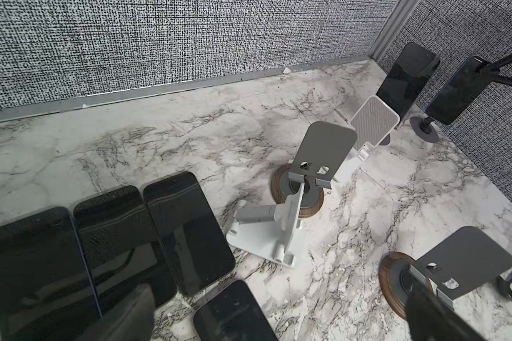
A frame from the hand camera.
the white stand at pixel column 266, row 228 left/right of gripper:
Left
the white stand at pixel column 266, row 228 approach-axis distance ahead of gripper:
8.8 inches
the black phone at pixel column 41, row 283 from gripper fingertips:
11.8 inches
